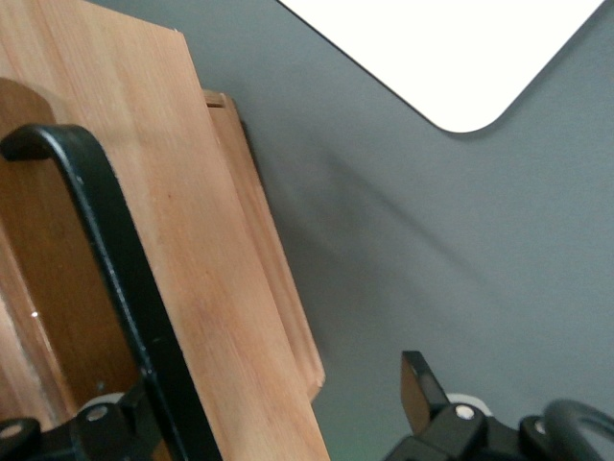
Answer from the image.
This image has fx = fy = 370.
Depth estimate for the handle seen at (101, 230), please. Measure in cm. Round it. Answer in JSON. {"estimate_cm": 10}
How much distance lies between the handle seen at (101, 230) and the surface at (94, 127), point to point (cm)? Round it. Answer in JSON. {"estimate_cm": 6}
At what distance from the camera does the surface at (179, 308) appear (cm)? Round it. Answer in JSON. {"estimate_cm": 16}
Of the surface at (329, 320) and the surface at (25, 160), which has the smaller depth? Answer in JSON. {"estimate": "surface at (25, 160)"}
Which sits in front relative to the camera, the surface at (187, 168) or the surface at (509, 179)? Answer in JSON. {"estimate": "surface at (187, 168)"}
